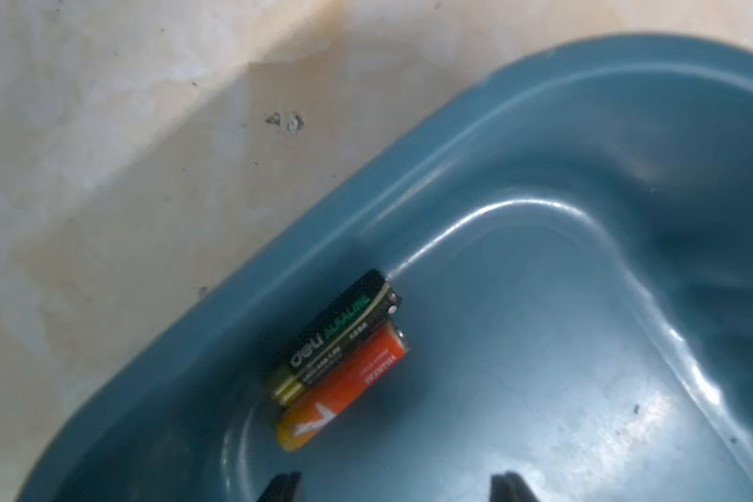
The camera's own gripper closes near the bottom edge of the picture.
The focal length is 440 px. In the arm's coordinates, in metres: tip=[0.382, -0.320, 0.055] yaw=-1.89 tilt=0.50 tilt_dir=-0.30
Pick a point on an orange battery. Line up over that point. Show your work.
Orange battery: at (341, 388)
Where the gripper would land: (410, 433)
Error right in the picture ≈ -0.019 m
Error up in the picture ≈ 0.015 m
Picture right, in the arm's axes = (cos(yaw), sin(yaw)) = (cos(-1.89), sin(-1.89)) = (-0.314, -0.949)
Picture up, in the arm's axes = (-sin(yaw), cos(yaw)) = (0.949, -0.314)
Move = error right · picture right + error up · picture up = -0.019 · (-0.314, -0.949) + 0.015 · (0.949, -0.314) = (0.020, 0.013) m
Target = tip + move = (0.382, -0.320) + (0.020, 0.013) = (0.402, -0.307) m
Length of the move = √(0.020² + 0.013²) = 0.024 m
Lined up to begin with (within 0.02 m)? 0.024 ≥ 0.02, so no
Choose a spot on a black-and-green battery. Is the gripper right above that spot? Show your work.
Black-and-green battery: at (333, 339)
Where the gripper would land: (410, 433)
Error right in the picture ≈ -0.021 m
Error up in the picture ≈ 0.028 m
Picture right, in the arm's axes = (cos(yaw), sin(yaw)) = (cos(-1.89), sin(-1.89)) = (-0.314, -0.949)
Picture up, in the arm's axes = (-sin(yaw), cos(yaw)) = (0.949, -0.314)
Move = error right · picture right + error up · picture up = -0.021 · (-0.314, -0.949) + 0.028 · (0.949, -0.314) = (0.033, 0.011) m
Target = tip + move = (0.382, -0.320) + (0.033, 0.011) = (0.415, -0.309) m
Length of the move = √(0.033² + 0.011²) = 0.035 m
Lined up (within 0.02 m)? 0.035 ≥ 0.02, so no
